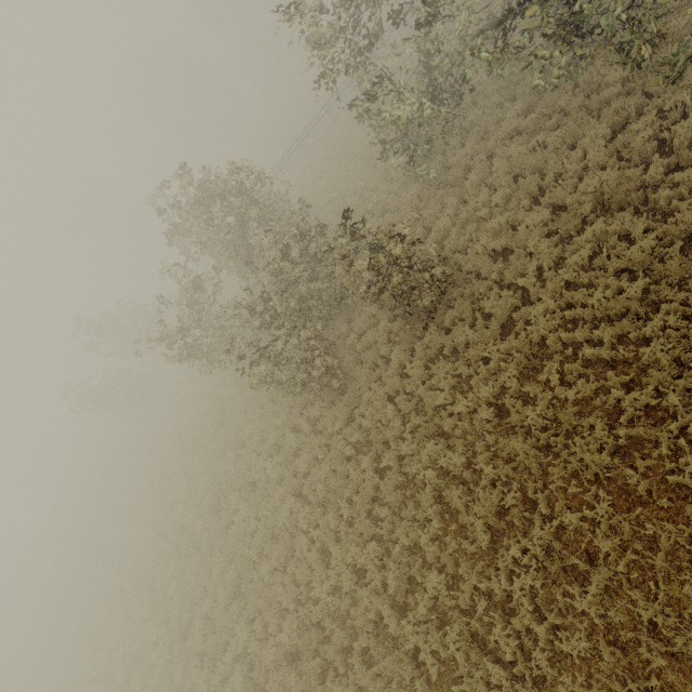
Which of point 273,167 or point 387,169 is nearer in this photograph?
point 387,169

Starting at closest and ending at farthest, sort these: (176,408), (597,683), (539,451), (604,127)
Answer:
(597,683)
(539,451)
(604,127)
(176,408)

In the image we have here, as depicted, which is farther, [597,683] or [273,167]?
[273,167]

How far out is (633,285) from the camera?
707 cm

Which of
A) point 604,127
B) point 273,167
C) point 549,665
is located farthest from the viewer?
point 273,167

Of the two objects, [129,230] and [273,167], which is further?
[129,230]

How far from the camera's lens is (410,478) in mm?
9195

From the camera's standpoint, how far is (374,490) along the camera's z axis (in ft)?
32.3

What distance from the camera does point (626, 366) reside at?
7066mm

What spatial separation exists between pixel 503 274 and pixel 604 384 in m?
4.28

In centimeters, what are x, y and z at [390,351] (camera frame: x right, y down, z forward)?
(156, 21, 1205)

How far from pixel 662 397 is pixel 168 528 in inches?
784

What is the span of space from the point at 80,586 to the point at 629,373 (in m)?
29.7

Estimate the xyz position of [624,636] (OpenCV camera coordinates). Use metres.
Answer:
(4.45, 4.64, 5.53)

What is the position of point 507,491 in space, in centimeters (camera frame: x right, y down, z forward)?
(355, 320, 760)

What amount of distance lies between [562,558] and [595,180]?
8.68m

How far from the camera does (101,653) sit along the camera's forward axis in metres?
16.6

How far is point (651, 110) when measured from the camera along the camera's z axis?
27.8ft

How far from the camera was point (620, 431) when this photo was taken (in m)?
6.45

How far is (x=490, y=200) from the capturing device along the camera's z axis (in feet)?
38.0

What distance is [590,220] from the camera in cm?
887
